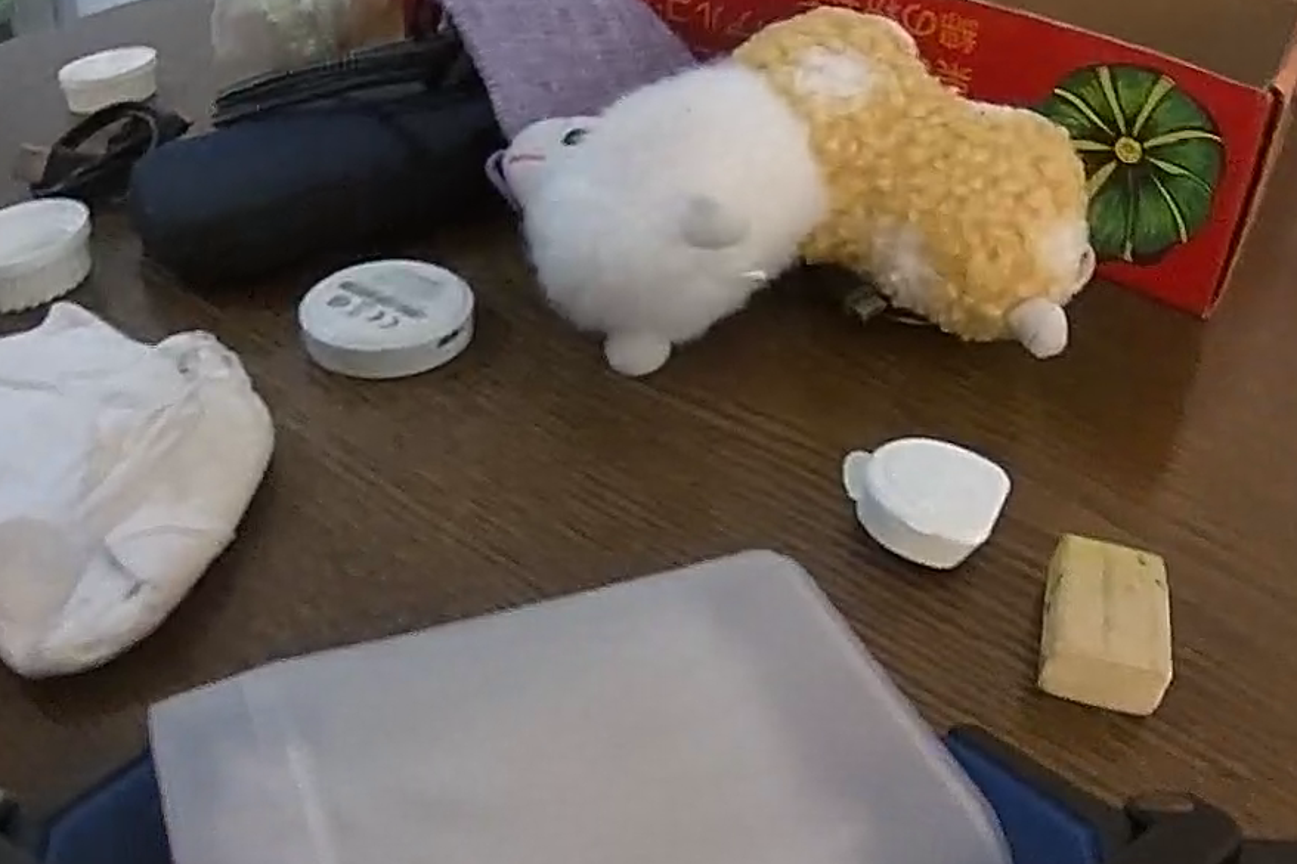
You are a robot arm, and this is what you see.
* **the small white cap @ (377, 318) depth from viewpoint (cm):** 25.1
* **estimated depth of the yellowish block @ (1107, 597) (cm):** 17.8
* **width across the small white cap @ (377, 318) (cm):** 4.1
